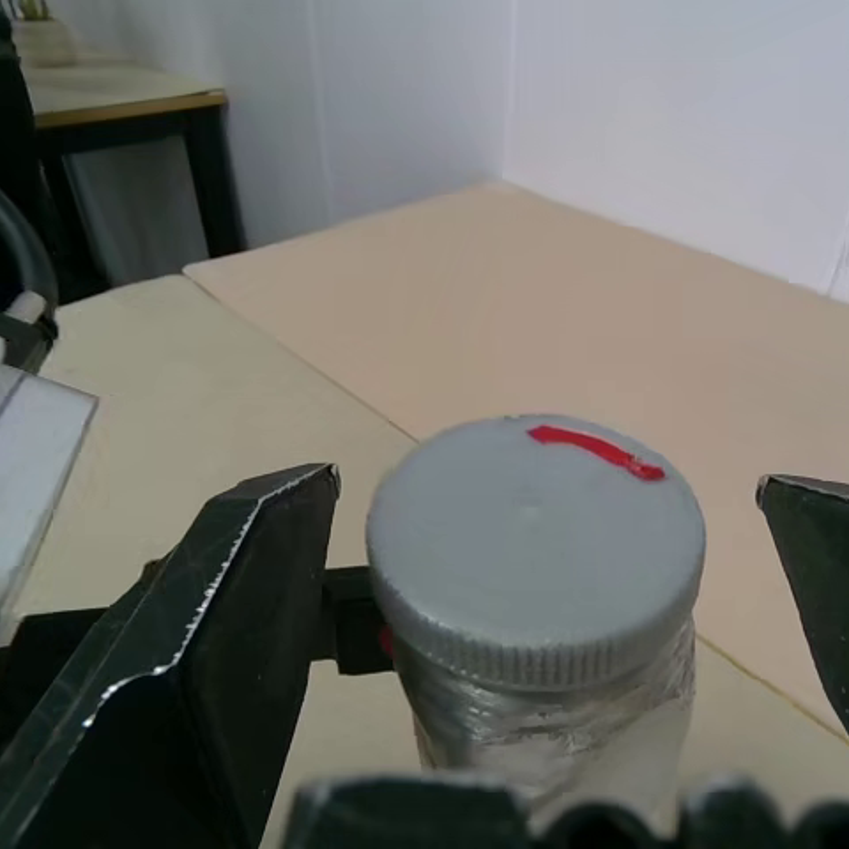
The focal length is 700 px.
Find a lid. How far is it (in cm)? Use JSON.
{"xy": [536, 538], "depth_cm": 8.6}
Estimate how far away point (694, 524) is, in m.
0.091
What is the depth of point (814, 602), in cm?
8.6
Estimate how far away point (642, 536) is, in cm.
8.8
